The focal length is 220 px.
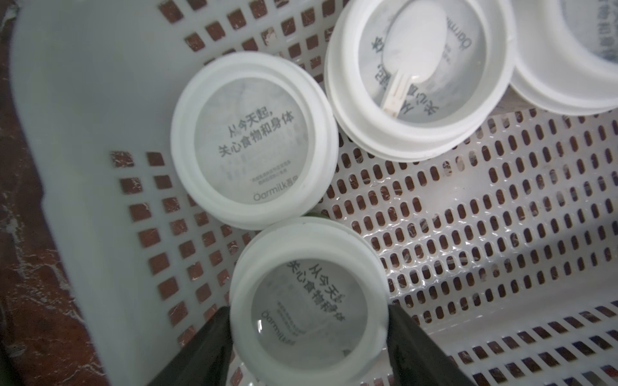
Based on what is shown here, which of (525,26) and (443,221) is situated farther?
(443,221)

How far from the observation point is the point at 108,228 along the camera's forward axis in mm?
78

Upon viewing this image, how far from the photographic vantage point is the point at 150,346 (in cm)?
7.8

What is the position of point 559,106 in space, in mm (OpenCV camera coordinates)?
(100, -32, 86)

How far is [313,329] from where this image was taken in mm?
91

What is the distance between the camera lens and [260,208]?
87 mm

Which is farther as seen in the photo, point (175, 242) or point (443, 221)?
point (443, 221)

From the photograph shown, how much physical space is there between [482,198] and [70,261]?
0.224m

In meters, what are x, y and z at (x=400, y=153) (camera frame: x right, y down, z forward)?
(0.037, -0.015, 0.088)

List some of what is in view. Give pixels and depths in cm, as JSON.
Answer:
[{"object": "green-bodied yogurt cup", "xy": [300, 267], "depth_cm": 8.9}]

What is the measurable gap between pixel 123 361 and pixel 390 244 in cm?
15.7

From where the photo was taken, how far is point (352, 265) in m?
0.084

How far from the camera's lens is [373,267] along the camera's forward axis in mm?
87

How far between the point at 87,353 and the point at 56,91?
0.765 feet

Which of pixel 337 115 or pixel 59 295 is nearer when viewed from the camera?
pixel 337 115

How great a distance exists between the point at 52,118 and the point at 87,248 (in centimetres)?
4.2

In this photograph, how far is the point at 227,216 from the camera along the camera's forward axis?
8.8 centimetres

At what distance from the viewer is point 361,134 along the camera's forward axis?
0.084m
